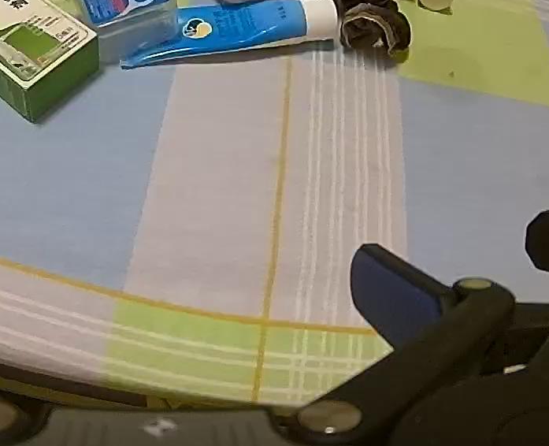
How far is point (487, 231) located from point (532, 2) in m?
0.241

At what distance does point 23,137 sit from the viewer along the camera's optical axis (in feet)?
0.981

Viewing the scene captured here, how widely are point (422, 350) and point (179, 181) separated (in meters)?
0.243

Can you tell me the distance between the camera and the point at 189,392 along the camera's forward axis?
0.267 meters

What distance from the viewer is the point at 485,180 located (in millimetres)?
359

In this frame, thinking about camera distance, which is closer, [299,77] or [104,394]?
[104,394]

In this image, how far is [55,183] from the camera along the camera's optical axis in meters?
0.293

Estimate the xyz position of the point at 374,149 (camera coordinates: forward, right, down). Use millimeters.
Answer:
(349, 61, -43)

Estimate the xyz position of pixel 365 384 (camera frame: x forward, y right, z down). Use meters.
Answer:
(0.075, 0.013, 0.021)

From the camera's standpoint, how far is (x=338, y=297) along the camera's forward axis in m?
0.304

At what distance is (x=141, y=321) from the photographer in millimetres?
275

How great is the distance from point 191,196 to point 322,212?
72 millimetres

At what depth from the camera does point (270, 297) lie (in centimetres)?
29.6

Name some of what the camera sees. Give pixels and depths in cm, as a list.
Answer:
- green box (5, 37): 28.7 cm
- worktop (33, 204): 28.5 cm

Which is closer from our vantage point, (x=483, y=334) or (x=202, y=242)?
(x=483, y=334)

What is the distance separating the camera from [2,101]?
305 mm

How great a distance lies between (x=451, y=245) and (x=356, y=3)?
6.62 inches

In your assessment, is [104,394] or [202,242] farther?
[202,242]
